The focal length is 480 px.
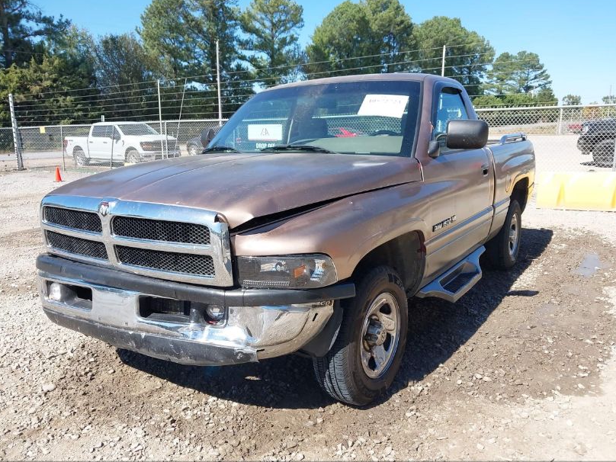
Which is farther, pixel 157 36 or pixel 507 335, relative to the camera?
pixel 157 36

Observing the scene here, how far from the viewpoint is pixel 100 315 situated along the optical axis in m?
2.59

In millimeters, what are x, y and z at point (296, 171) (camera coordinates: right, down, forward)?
(-62, -329, 2694)

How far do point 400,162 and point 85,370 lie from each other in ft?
8.44

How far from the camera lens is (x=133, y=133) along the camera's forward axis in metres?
16.7

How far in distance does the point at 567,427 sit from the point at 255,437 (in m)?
1.71

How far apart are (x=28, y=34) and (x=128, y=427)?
4779 cm

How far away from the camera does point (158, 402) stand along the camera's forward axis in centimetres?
294

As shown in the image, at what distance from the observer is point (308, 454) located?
2.46m

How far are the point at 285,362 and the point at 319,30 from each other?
5236cm

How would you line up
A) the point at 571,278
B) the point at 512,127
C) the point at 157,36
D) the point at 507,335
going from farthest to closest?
1. the point at 157,36
2. the point at 512,127
3. the point at 571,278
4. the point at 507,335

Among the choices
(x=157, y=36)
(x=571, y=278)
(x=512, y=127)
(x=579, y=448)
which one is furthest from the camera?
(x=157, y=36)

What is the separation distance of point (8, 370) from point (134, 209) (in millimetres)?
1866

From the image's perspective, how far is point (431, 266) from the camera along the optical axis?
11.3 ft

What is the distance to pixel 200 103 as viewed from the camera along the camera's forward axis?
35208 millimetres

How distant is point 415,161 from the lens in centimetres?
325

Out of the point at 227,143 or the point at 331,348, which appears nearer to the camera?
the point at 331,348

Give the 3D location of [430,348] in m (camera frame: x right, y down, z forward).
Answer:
(0.92, 0.88, 3.63)

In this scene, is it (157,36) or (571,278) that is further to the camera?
(157,36)

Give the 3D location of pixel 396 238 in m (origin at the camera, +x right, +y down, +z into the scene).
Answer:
(0.54, 0.04, 2.98)

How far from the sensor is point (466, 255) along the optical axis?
427 centimetres

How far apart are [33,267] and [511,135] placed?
5.83 m

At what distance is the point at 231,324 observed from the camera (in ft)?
7.52
